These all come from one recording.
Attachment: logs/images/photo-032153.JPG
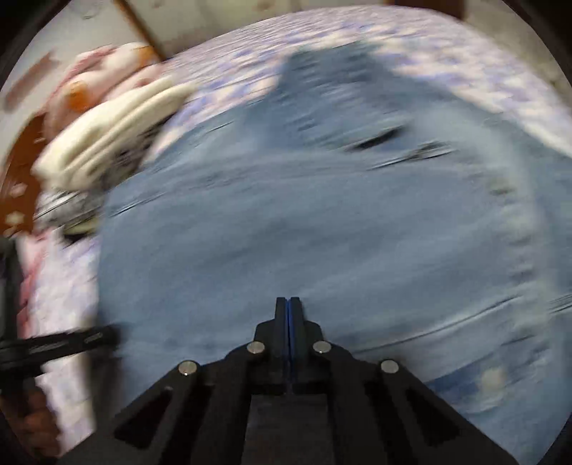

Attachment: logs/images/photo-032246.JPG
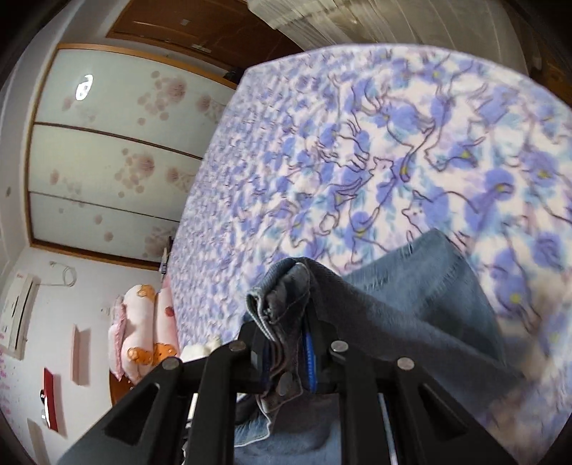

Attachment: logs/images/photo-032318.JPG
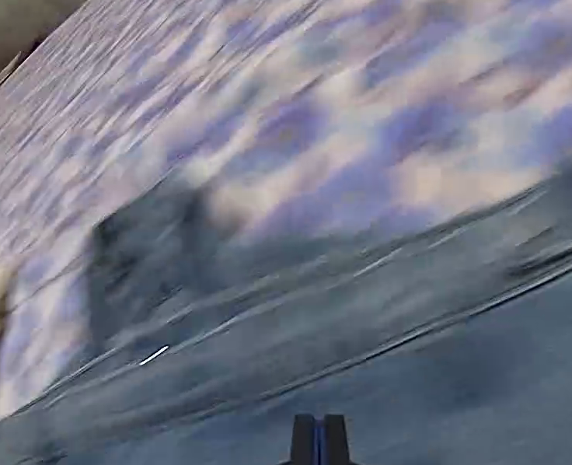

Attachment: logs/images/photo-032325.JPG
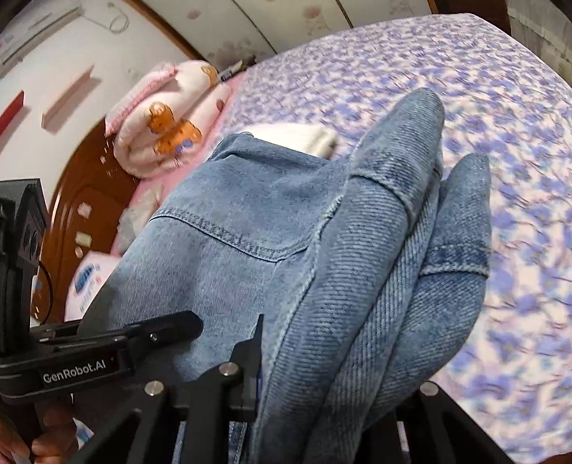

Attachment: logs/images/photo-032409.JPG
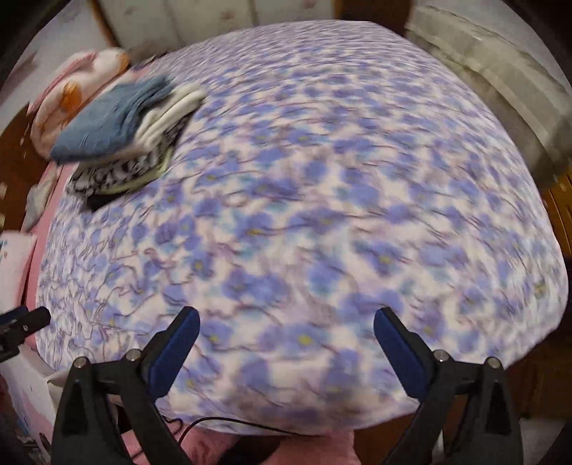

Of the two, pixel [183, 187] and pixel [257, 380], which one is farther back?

Pixel [183, 187].

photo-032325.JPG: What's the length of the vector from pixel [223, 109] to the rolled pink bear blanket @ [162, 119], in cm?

39cm or so.

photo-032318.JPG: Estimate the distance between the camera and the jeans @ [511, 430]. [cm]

15cm.

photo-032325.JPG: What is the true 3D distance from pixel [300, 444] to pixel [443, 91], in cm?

Roughly 75cm.

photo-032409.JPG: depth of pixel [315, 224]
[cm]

Close to 29cm.

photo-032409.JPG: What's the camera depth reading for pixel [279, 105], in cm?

Estimated at 40cm.

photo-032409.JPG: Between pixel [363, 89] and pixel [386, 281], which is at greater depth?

That would be pixel [363, 89].

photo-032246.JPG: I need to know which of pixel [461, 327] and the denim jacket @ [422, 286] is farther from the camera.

The denim jacket @ [422, 286], I'd say.

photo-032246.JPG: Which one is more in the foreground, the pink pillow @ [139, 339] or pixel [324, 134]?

I'd say pixel [324, 134].

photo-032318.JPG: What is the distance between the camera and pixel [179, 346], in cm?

I'd say 26cm.

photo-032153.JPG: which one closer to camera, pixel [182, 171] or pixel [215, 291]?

Pixel [215, 291] is closer.

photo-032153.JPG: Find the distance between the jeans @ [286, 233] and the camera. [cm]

About 14cm from the camera.

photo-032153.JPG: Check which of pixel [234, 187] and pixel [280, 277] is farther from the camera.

Probably pixel [234, 187].

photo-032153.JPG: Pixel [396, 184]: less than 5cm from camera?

No.

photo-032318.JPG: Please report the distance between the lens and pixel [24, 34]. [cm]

Depth: 181cm.

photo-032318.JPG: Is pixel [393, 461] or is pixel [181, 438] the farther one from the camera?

Pixel [181, 438] is further away.

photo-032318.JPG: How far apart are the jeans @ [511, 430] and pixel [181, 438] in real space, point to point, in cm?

Estimated: 16cm.

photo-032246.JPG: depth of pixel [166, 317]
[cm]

119cm.

